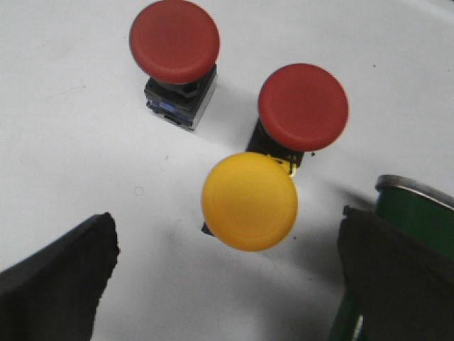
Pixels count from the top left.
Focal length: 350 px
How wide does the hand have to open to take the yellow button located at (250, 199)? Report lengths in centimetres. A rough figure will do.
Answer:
4 centimetres
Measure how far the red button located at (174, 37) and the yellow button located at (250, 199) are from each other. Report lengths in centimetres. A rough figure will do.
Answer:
7 centimetres
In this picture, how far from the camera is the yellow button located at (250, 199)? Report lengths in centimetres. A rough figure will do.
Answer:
13 centimetres
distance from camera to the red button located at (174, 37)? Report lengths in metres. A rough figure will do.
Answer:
0.15 metres
